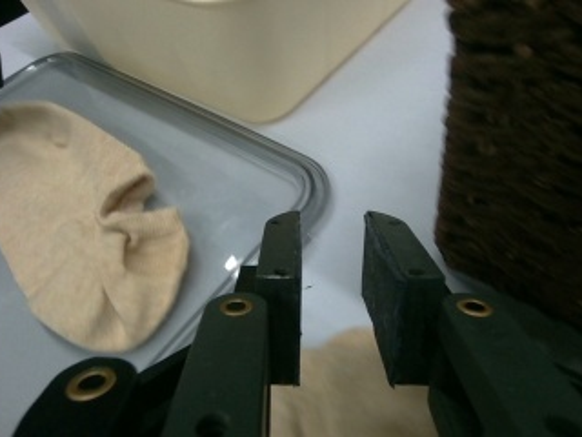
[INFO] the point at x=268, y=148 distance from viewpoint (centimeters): 21.5
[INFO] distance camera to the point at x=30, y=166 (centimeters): 22.8
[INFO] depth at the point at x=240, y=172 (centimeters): 21.1
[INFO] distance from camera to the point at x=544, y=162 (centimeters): 9.6
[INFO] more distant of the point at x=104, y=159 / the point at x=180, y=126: point at x=180, y=126
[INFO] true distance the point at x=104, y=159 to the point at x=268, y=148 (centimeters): 8.6
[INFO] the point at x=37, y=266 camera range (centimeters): 19.1
